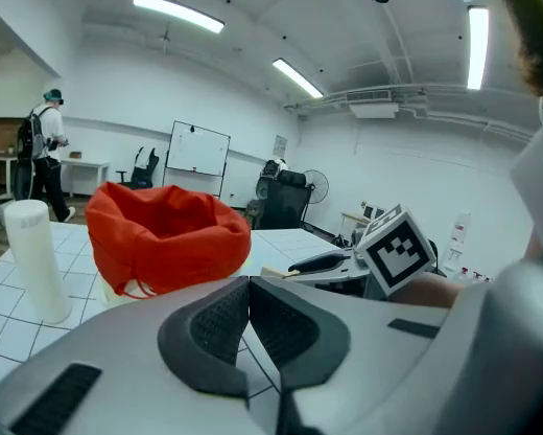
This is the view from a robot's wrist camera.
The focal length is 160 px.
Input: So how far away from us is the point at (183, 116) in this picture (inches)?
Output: The point at (183, 116) sits about 92.1 inches away.
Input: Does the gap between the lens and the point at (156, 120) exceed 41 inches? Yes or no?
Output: yes
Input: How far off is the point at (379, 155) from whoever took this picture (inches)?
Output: Roughly 116.8 inches.
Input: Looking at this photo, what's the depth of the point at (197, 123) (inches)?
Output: Close to 101.3 inches.
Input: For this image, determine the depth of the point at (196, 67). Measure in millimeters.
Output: 2083 millimeters, roughly.
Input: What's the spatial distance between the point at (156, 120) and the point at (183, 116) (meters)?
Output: 0.527 meters or so.
